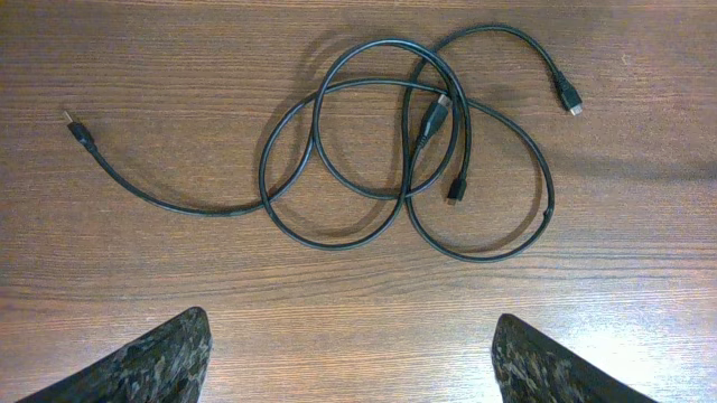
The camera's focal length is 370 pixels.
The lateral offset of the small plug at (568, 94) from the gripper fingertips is twenty-one centimetres to the right.
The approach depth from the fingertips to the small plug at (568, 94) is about twenty-nine centimetres.
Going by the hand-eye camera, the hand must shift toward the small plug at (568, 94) up.
